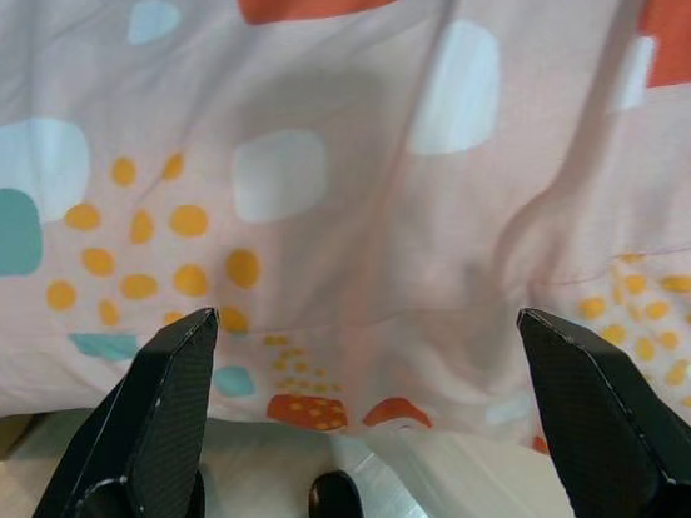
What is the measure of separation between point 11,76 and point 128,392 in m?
0.19

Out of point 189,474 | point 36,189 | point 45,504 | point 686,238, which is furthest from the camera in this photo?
point 36,189

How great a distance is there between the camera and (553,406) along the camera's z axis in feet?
0.32

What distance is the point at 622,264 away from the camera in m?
0.16

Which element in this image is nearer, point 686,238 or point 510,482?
point 686,238

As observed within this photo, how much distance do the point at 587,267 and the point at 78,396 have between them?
22.0 centimetres

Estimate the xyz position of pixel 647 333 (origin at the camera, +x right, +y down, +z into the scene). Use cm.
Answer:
(9.7, 2.4, 16.3)

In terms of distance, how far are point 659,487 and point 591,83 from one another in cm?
12.4

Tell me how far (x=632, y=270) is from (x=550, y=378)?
3.28 inches

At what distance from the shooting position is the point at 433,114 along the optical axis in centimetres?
15.6

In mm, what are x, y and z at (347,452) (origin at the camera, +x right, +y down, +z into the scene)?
(2, 254, 654)

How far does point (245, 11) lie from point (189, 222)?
8.0 cm

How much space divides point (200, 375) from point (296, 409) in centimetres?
11.8

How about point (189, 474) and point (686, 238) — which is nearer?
point (189, 474)

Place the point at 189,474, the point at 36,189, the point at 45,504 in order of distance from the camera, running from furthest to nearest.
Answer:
the point at 36,189 → the point at 189,474 → the point at 45,504

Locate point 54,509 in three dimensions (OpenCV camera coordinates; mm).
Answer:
(-37, 32, 61)

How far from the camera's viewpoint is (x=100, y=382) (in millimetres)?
215

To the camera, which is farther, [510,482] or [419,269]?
[510,482]

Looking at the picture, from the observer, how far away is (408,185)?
0.16 meters

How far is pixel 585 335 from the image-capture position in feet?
0.31

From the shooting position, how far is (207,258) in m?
0.18

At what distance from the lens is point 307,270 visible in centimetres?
17.8

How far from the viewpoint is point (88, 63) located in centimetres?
19.4
